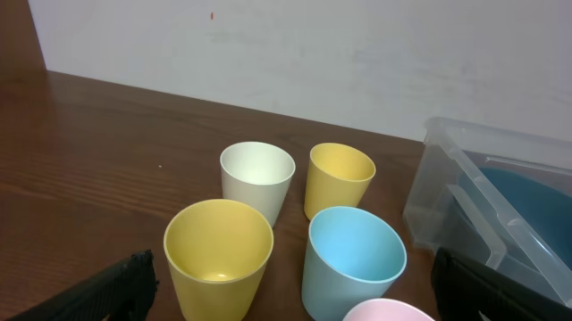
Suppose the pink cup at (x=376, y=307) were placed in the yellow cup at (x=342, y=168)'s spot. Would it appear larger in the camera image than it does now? no
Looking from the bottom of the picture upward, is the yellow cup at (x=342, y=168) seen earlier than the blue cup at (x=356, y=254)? no
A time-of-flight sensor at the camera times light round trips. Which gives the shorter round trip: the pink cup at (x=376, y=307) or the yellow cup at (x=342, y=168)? the pink cup
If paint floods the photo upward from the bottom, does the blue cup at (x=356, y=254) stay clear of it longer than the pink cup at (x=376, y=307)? yes
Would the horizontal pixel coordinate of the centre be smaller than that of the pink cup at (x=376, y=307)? yes
